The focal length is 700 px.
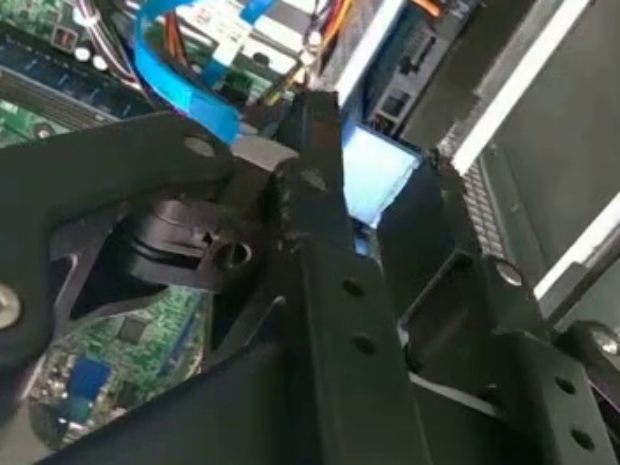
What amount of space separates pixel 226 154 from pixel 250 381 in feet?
0.149

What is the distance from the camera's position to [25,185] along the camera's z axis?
0.083 m

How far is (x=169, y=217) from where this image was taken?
0.331ft

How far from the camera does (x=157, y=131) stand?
10.8 centimetres

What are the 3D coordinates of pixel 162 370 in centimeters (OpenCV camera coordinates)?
(-9.1, 8.5, 44.0)

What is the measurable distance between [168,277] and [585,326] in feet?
0.230

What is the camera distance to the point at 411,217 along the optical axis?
0.468 ft

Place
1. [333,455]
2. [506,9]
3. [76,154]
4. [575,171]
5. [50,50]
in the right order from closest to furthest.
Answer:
[333,455]
[76,154]
[506,9]
[575,171]
[50,50]

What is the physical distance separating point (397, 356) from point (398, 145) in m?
0.119

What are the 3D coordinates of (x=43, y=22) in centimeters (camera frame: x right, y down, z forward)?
(-12.3, -9.7, 32.0)

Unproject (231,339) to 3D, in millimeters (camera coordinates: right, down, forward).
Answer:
(-12, 16, 106)

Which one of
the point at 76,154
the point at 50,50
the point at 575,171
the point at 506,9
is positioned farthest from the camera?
the point at 50,50

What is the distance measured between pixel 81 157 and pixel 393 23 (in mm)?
117

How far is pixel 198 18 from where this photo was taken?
0.893 ft

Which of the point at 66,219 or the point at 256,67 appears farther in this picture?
the point at 256,67

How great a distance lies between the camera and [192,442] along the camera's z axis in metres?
0.068

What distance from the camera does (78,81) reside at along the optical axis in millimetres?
318

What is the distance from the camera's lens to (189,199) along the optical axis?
4.13 inches

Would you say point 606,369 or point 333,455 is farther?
point 606,369

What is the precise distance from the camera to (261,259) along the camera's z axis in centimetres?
11.0

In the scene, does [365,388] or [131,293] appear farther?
[131,293]

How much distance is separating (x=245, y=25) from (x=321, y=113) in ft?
0.491

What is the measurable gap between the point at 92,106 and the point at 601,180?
0.218m
